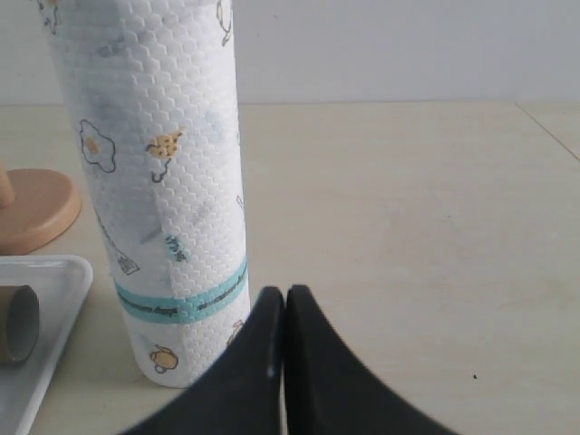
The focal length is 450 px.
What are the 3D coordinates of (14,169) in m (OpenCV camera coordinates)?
(-0.314, -0.034, 0.515)

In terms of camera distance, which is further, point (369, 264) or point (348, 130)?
point (348, 130)

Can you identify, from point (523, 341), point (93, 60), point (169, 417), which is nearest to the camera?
point (169, 417)

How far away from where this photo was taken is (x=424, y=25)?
0.605 metres

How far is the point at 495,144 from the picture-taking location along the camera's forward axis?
55.9cm

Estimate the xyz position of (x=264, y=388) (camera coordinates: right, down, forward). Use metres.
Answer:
(-0.004, 0.030, 0.071)

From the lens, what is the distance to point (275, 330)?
9.2 cm

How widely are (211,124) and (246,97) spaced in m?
0.470

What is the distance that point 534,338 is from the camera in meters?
0.320

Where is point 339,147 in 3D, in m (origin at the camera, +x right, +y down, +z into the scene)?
(0.063, -0.064, 0.557)

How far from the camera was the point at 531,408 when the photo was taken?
10.89 inches

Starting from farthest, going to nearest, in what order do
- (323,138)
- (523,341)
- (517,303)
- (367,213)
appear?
1. (323,138)
2. (367,213)
3. (517,303)
4. (523,341)

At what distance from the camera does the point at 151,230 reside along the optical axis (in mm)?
221

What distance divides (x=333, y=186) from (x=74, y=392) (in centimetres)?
30.3

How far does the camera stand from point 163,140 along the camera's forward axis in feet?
0.645

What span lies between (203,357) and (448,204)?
29.3cm

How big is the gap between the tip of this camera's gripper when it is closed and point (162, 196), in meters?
0.113

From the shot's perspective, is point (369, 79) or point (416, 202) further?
point (369, 79)

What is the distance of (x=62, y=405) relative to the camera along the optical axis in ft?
0.921

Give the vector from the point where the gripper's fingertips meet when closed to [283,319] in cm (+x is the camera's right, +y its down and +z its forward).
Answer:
(-0.1, -0.6, -2.3)

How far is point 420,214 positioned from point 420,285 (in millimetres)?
98

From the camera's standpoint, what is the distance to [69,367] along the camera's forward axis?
303 millimetres

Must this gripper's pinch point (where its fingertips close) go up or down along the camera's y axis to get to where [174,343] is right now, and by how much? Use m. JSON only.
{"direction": "down", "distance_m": 0.054}

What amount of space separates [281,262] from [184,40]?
239 millimetres

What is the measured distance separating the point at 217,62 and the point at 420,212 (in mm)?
305

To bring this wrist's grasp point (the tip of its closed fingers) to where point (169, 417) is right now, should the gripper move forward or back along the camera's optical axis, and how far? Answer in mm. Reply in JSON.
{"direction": "back", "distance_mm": 58}

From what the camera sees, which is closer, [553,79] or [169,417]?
[169,417]
